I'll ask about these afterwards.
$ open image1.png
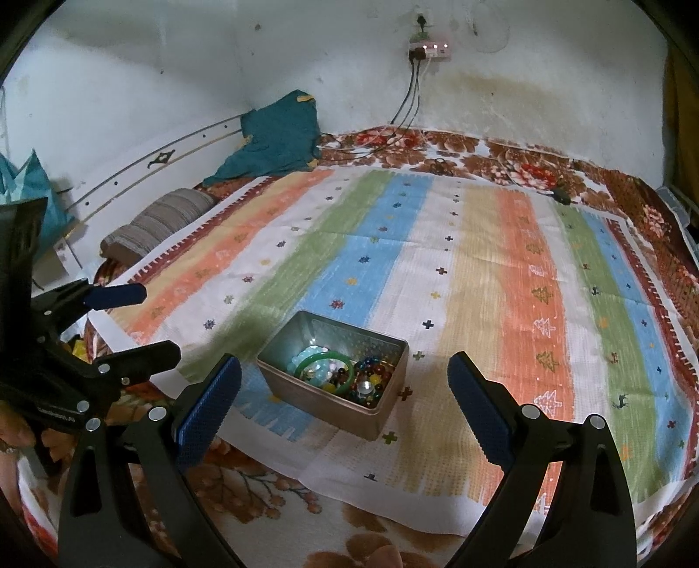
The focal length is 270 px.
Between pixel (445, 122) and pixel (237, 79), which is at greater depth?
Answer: pixel (237, 79)
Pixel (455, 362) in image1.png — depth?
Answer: 10.4 centimeters
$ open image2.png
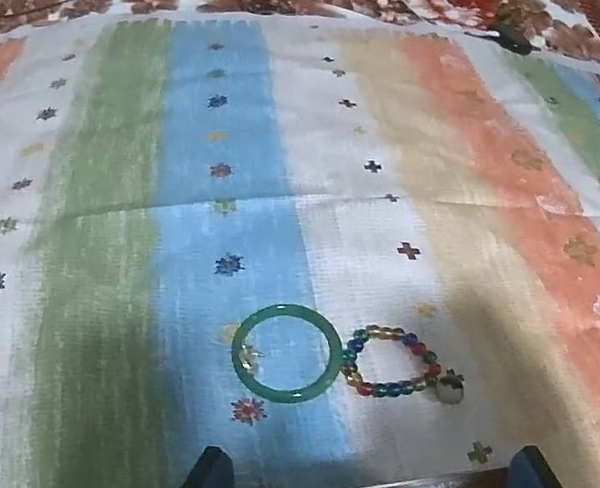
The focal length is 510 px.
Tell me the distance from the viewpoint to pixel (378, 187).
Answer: 45.7 centimeters
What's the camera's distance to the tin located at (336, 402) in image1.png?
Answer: 22.5 centimeters
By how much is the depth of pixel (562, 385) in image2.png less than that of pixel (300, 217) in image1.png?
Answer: 30.8 centimeters
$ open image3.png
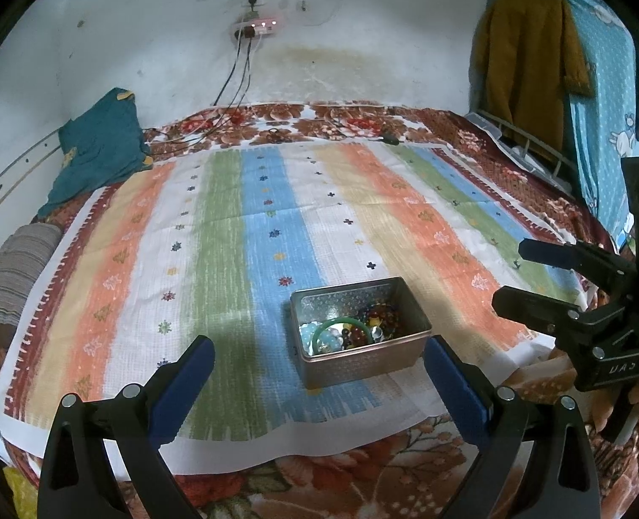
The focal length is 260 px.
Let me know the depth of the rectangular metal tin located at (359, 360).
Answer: 24.2 centimeters
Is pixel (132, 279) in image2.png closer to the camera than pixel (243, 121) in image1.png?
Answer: yep
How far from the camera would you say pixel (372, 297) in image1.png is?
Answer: 41.9 centimeters
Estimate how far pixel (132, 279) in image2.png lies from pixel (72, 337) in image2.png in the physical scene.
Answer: 6.3 centimeters
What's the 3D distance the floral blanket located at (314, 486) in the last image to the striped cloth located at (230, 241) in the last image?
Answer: 39.7 centimeters
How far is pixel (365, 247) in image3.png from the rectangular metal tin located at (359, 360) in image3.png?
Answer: 24.5 centimeters
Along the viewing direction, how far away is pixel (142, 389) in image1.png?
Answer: 22.7 centimeters
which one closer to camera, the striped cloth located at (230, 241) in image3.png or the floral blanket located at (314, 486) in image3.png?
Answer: the floral blanket
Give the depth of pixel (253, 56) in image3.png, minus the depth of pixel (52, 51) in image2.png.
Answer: 21.8 centimeters
